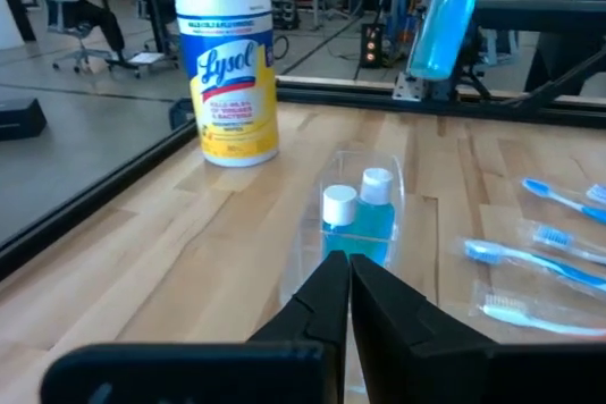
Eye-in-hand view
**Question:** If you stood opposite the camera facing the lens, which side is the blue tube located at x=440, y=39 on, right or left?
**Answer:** Left

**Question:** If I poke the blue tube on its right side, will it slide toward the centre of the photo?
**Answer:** Yes

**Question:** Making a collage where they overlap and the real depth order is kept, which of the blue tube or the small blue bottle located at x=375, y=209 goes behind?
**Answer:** The blue tube

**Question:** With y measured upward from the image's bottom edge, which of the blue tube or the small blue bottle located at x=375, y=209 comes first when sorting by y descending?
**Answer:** The blue tube

